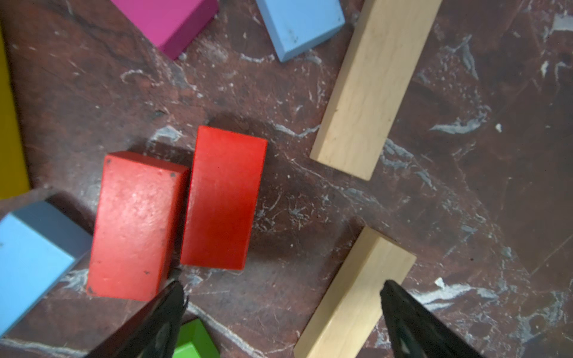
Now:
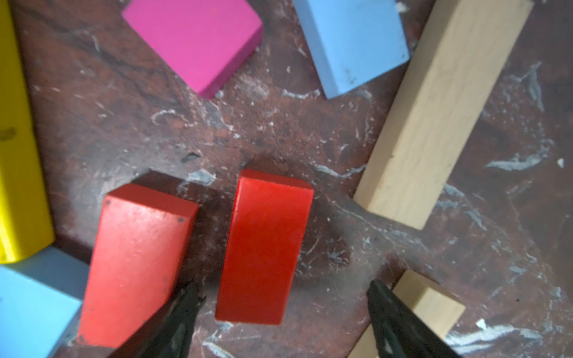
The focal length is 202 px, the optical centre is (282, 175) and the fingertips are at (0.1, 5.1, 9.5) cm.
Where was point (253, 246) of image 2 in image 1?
[213, 192]
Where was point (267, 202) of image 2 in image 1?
[224, 150]
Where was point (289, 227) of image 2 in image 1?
[245, 174]
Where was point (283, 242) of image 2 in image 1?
[241, 188]
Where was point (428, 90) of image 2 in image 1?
[364, 50]
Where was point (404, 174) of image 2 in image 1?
[348, 127]
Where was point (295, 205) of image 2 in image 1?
[250, 153]
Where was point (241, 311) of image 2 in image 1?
[205, 255]
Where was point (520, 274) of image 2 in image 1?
[471, 233]
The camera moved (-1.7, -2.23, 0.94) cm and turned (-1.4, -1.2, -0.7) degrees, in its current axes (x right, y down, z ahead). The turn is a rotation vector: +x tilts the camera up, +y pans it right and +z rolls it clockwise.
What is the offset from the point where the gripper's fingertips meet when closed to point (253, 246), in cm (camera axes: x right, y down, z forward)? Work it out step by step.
Same point in image 1: (213, 192)
Lens distortion: small
With the camera's turn undone = (213, 192) rotated by (1.4, 1.2, 0.7) degrees = (218, 186)
Parallax in y = 186 - 246 = -60 px
Pixels from centre = 186 - 175 = 11 px
Depth = (focal length · move down - pixels from centre · move ahead) / parallax = (202 · (-2.23) - 11 · 0.94) / (-60) = (-450.46 - 10.34) / (-60) = -460.8 / (-60) = 7.7 cm
Right of the camera ≈ -1.1 cm
Down from the camera ≈ 2.5 cm
Offset = (right, down, depth) - fingertips = (-1.1, 2.5, 7.7) - (0.1, 5.1, 9.5) = (-1.2, -2.6, -1.8) cm
Would closing now pinch that exact spot? no
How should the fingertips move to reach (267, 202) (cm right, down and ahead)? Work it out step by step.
Same point in image 1: (224, 150)
Lens distortion: small
With the camera's turn undone = (224, 150) rotated by (1.4, 1.2, 0.7) degrees = (229, 144)
Parallax in y = 144 - 202 = -58 px
Pixels from centre = 144 - 175 = -31 px
Depth = (focal length · move down - pixels from centre · move ahead) / parallax = (202 · (-2.23) - (-31) · 0.94) / (-58) = (-450.46 - (-29.14)) / (-58) = -421.32 / (-58) = 7.3 cm
Right of the camera = (x - centre x) · depth / focal length = (267 - 282) · 7.3 / 202 = -0.5 cm
Down from the camera = (y - centre y) · depth / focal length = (202 - 175) · 7.3 / 202 = 1.0 cm
Offset = (right, down, depth) - fingertips = (-0.5, 1.0, 7.3) - (0.1, 5.1, 9.5) = (-0.6, -4.1, -2.2) cm
Would closing now pinch that exact spot? no
